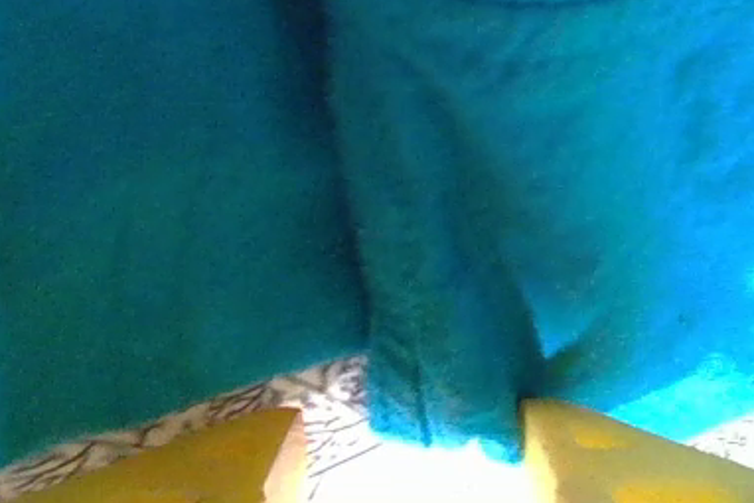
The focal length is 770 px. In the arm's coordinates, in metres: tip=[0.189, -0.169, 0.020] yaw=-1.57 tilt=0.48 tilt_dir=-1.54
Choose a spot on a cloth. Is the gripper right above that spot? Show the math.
Cloth: at (630, 125)
Where the gripper would land: (393, 416)
Error right in the image ≈ 0.027 m
Error up in the image ≈ 0.037 m
Image right, in the arm's axes = (cos(yaw), sin(yaw)) = (cos(-1.57), sin(-1.57)) = (0.001, -1.000)
Image up, in the arm's axes = (-sin(yaw), cos(yaw)) = (1.000, 0.001)
Move = error right × image right + error up × image up = 0.027 × (0.001, -1.000) + 0.037 × (1.000, 0.001) = (0.037, -0.027) m
Goal = tip + move = (0.189, -0.169) + (0.037, -0.027) = (0.226, -0.196) m
Length of the move = √(0.037² + (-0.027)²) = 0.046 m
Lined up (within 0.02 m)? 0.046 ≥ 0.02, so no
